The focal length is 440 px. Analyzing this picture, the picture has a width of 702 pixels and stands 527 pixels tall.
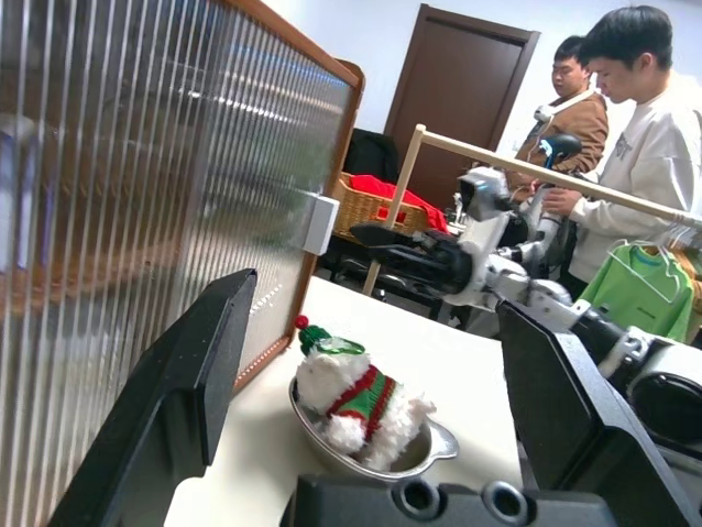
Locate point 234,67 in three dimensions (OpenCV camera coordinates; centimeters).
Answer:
(-6.4, -10.9, 23.9)

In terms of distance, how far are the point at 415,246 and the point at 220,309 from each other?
35.2 centimetres

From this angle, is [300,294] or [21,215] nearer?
[21,215]

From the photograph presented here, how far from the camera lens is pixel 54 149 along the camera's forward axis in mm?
158

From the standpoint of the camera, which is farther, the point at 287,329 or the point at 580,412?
the point at 287,329

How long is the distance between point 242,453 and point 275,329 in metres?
0.148

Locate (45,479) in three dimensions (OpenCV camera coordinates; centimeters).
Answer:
(-14.9, 10.6, 20.9)

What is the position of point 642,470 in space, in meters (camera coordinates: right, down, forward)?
(0.044, 0.032, 0.065)

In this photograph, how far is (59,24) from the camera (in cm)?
14.3

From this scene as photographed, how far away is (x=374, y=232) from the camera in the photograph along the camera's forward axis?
1.410ft

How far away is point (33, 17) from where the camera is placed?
135 millimetres

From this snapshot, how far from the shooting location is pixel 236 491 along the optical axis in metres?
0.327

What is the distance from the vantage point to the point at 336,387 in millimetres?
374

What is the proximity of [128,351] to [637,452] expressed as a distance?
0.239 meters

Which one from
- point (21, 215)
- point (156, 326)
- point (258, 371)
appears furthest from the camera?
point (258, 371)

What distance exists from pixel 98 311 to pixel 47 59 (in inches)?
4.47

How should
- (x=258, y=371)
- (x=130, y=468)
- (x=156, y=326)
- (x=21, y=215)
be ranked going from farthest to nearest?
(x=258, y=371) > (x=156, y=326) > (x=21, y=215) > (x=130, y=468)

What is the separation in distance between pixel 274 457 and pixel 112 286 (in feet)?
0.757

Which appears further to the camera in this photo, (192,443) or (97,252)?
(97,252)

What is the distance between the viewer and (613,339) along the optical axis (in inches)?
15.27

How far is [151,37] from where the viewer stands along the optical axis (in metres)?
0.179

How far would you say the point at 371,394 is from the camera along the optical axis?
37.4 centimetres

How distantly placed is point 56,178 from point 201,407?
0.139m
